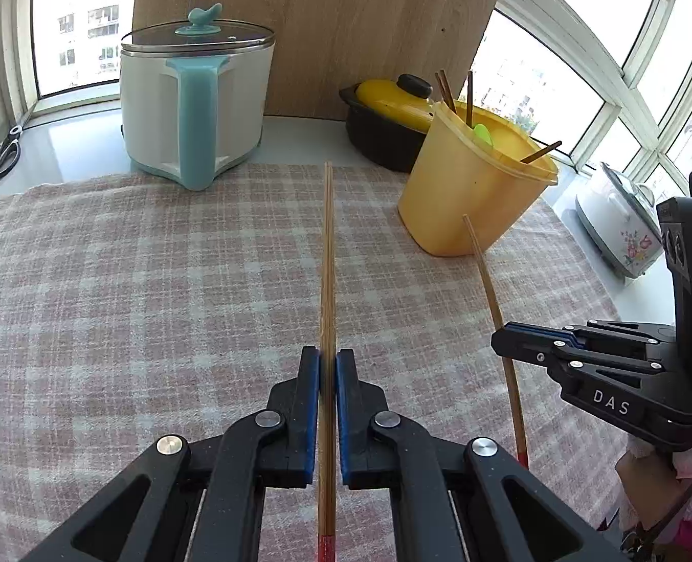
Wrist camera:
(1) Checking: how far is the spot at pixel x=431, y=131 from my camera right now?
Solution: 0.278m
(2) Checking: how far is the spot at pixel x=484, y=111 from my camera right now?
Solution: 0.303m
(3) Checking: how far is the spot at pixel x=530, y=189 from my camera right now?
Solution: 0.259m
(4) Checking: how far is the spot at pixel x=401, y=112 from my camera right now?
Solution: 0.354m
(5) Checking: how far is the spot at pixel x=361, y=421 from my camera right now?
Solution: 0.084m
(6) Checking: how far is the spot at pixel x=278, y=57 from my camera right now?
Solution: 0.359m
